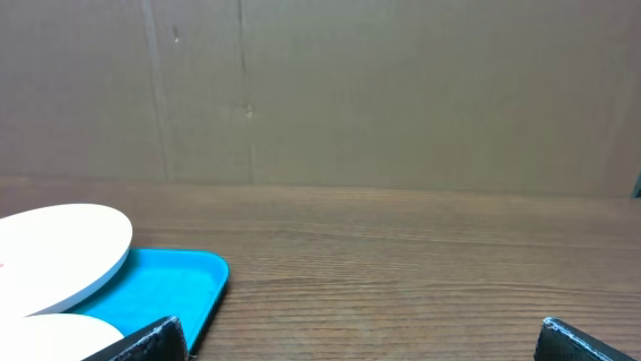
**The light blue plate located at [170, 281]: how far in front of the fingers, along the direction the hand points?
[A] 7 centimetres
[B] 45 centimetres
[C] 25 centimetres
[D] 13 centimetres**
C

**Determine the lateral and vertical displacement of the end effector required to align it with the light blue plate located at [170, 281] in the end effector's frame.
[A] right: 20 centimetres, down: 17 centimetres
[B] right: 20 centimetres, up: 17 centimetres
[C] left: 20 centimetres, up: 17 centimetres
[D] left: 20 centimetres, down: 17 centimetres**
D

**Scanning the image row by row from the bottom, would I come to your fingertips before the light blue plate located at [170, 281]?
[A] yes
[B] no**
A

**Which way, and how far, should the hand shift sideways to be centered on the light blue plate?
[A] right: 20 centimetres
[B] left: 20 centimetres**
B

